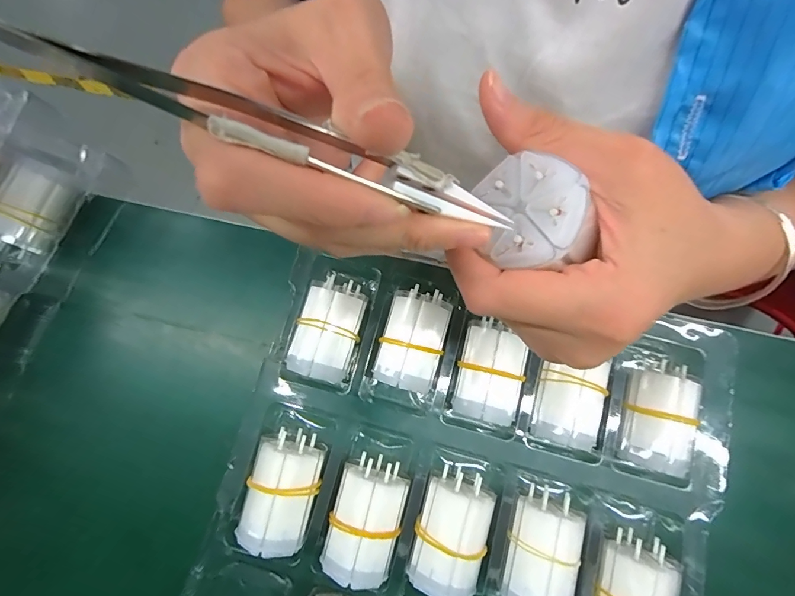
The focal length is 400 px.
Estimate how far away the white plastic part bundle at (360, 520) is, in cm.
24.0
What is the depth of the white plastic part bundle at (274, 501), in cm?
24.2
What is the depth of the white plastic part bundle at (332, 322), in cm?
26.3
